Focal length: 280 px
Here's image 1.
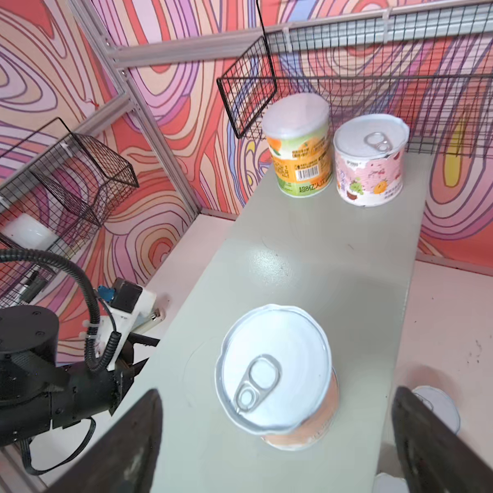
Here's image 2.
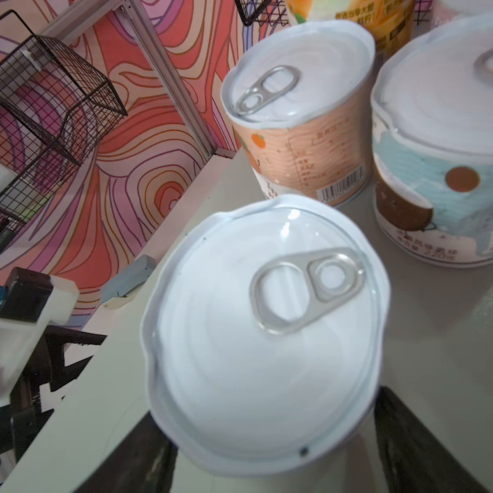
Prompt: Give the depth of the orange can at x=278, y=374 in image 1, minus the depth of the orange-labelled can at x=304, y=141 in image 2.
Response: 4.6cm

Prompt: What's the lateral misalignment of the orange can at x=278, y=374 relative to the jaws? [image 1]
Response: right: 0.6cm

